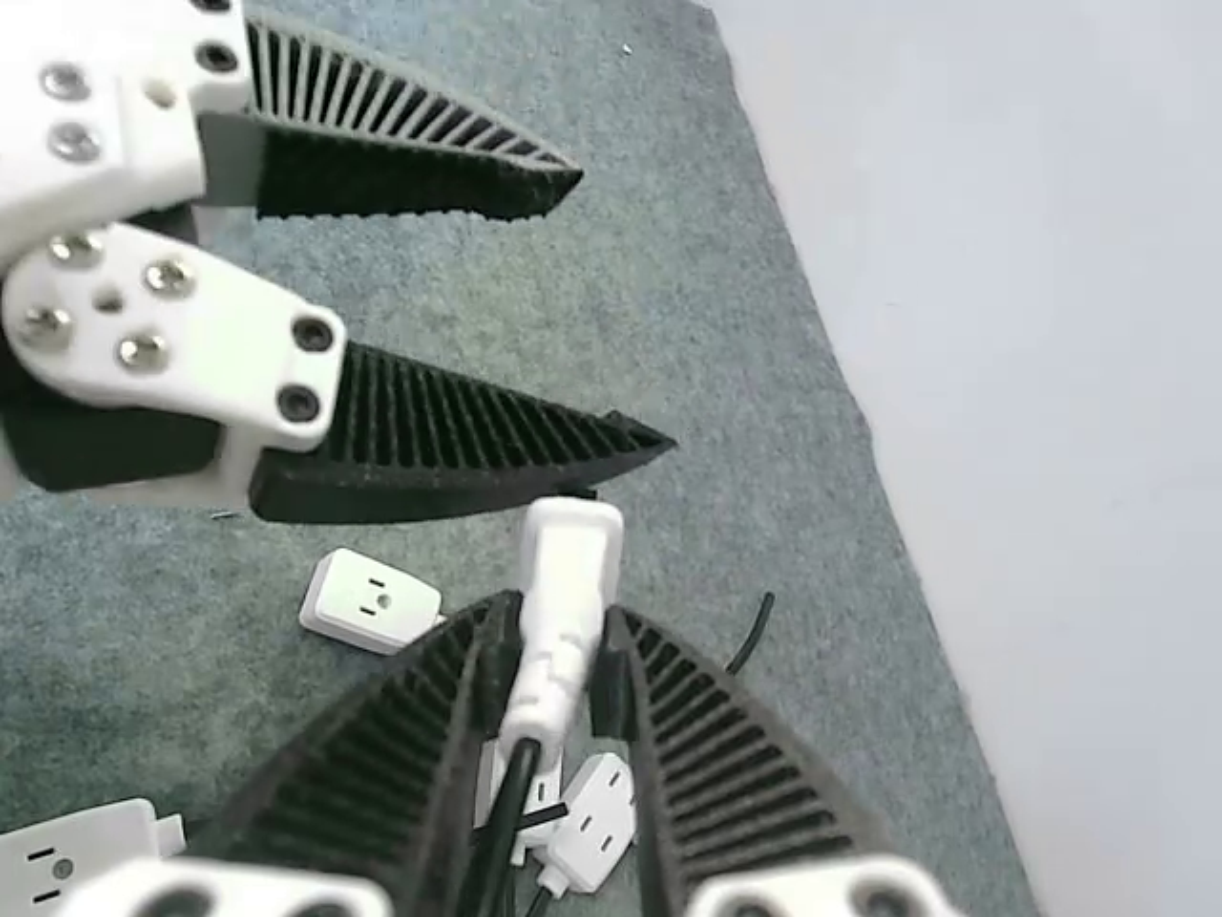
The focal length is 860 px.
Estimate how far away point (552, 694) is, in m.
0.116
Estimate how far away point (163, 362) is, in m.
0.105
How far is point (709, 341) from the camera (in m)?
0.530
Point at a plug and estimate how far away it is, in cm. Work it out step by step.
Pixel: (363, 602)
Opposite edges: (358, 646), (388, 565)
Size in the image = sqrt((388 - 358)^2 + (646 - 565)^2) = 86 px
Physical size: about 3.3 cm
Depth = focal length * physical size / size in the image = 860 * 3.3 / 86 = 33.0 cm
